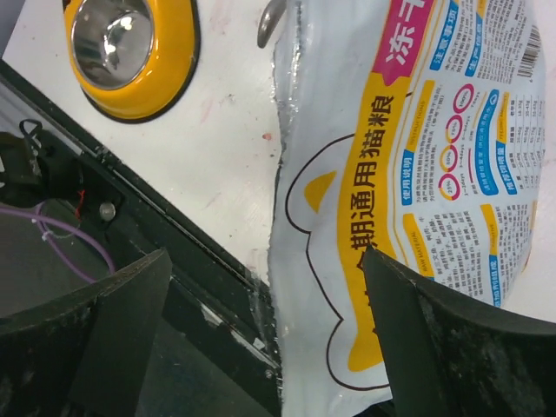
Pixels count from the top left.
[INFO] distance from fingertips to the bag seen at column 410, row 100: 0.121 metres
